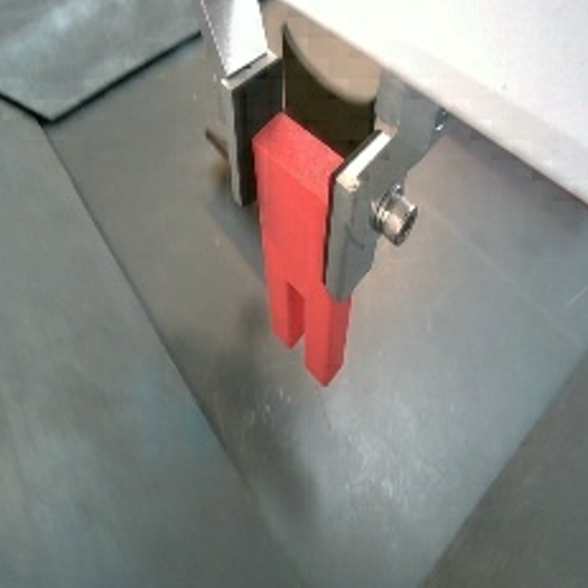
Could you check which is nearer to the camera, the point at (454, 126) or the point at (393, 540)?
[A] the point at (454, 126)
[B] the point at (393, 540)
B
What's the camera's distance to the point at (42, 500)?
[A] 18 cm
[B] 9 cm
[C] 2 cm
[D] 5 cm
A
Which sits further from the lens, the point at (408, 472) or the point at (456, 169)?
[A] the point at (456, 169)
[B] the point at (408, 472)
A
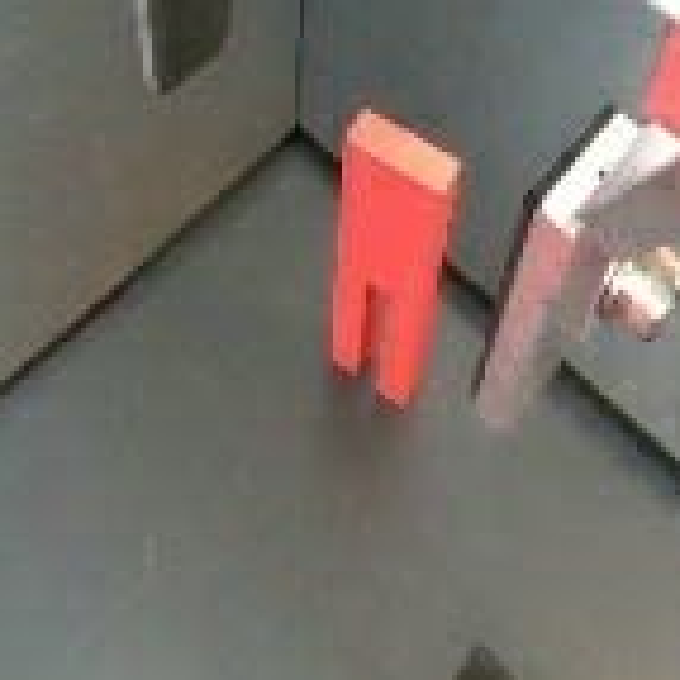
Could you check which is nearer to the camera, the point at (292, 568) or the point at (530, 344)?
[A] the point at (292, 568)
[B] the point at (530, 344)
B
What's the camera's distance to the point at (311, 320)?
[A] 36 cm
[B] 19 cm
A
